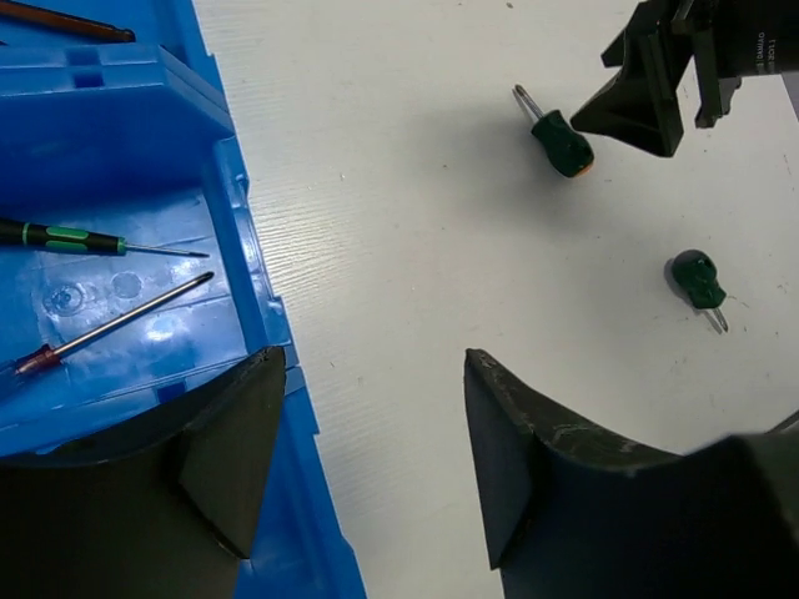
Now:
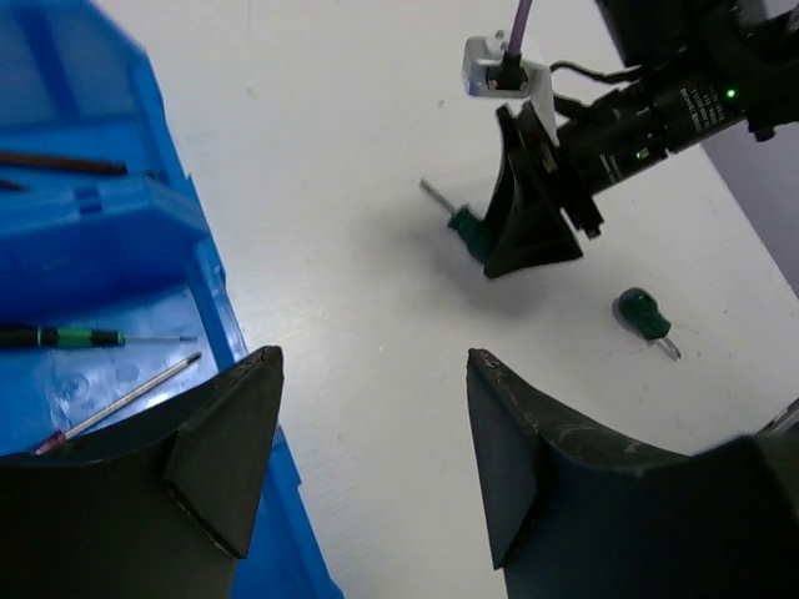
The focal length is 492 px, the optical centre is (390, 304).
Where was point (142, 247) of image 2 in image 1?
[152, 139]
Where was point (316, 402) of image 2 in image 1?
[338, 340]
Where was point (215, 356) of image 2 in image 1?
[229, 277]
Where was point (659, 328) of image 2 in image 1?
[713, 298]
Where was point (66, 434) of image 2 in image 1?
[56, 352]
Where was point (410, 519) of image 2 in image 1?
[426, 474]
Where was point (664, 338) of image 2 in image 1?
[715, 309]
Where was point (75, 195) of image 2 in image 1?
[69, 60]
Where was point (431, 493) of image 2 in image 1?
[451, 449]
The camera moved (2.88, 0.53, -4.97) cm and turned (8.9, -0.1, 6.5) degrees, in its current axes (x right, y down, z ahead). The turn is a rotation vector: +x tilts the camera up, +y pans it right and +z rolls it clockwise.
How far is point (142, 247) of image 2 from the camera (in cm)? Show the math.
In image 1: (152, 139)
Lens distortion: small
Corrected for the turn = (152, 139) rotated by (-8.9, 0.1, -6.5) degrees = (149, 247)
Parallax in x = 149 - 142 = 7 px, too small to triangulate
Depth by eye ~ 32.7 cm
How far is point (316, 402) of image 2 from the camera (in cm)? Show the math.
In image 1: (338, 340)
Lens distortion: small
Corrected for the turn = (338, 340) rotated by (-8.9, 0.1, -6.5) degrees = (347, 424)
Parallax in x = 347 - 316 = 31 px
Pixels from centre = 347 - 390 = -43 px
Depth = (focal length * move right - pixels from centre * move ahead) / parallax = (492 * 2.88 - (-43) * (-4.97)) / 31 = (1416.96 - 213.71) / 31 = 1203.25 / 31 = 38.8 cm
